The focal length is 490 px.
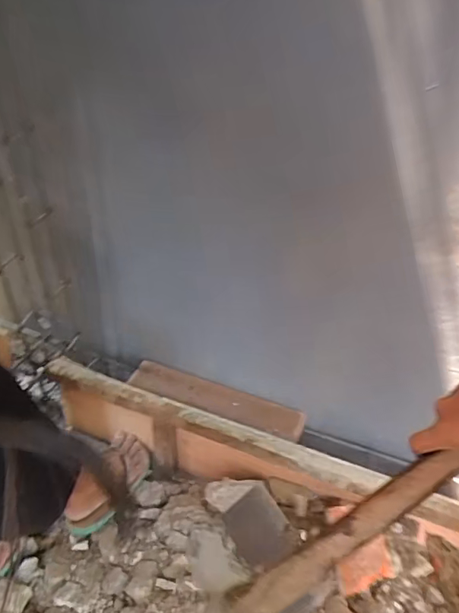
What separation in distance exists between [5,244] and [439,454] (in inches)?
38.14

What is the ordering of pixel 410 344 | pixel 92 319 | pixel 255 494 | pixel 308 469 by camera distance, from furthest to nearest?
pixel 92 319 → pixel 308 469 → pixel 410 344 → pixel 255 494

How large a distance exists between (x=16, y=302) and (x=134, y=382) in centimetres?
36.2

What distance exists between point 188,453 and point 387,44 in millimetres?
921

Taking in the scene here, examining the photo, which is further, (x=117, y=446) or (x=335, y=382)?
(x=117, y=446)

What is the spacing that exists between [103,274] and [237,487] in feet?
1.841

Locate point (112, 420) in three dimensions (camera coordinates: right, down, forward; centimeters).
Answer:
(-30.0, 29.0, 125.0)

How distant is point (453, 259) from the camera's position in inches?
30.29

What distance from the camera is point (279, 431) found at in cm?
109.2

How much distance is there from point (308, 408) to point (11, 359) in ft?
2.621

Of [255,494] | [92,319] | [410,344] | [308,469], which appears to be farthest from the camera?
[92,319]

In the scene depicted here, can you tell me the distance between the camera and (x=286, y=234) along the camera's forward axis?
2.554 ft

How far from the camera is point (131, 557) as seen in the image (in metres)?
1.014

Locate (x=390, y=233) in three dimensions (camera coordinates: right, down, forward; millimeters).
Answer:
(254, -115, 768)

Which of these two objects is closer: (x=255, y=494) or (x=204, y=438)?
(x=255, y=494)

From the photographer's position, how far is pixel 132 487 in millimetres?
1182

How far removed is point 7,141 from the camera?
86.4 centimetres

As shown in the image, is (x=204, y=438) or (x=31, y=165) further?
(x=204, y=438)

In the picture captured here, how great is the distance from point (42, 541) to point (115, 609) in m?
0.275

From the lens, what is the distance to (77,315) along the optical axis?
1233 millimetres

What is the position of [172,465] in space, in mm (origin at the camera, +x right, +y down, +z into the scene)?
(-140, 392, 1211)

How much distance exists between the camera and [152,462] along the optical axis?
121.9 centimetres

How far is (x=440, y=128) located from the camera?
2.088ft
